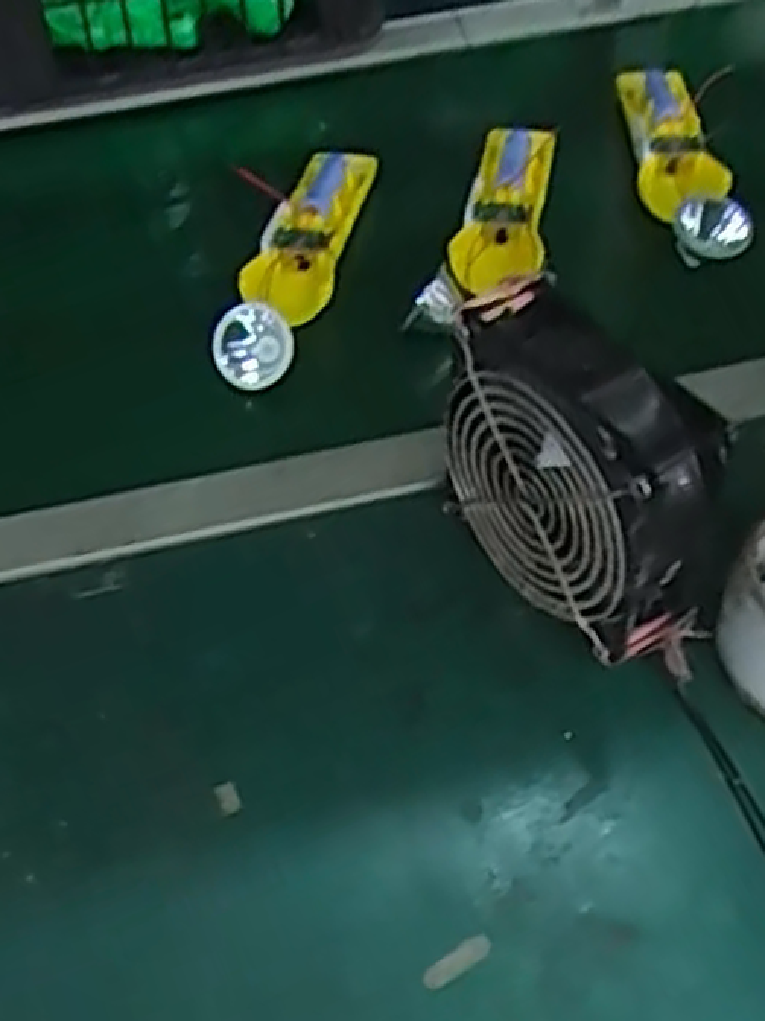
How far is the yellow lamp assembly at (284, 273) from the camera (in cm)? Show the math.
Opposite edges: (359, 153), (231, 389)
Real size ≈ 15.7 cm
Size in the image = sqrt((359 - 231)^2 + (389 - 153)^2) = 268 px
Focal length ≈ 1150 px
Depth = focal length * real size / size in the image = 1150 * 15.7 / 268 = 67.4 cm
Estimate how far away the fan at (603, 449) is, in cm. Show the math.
Opposite edges: (598, 323), (598, 656)
Real size ≈ 13.9 cm
Size in the image = 656 - 323 = 333 px
Depth = focal length * real size / size in the image = 1150 * 13.9 / 333 = 48.0 cm
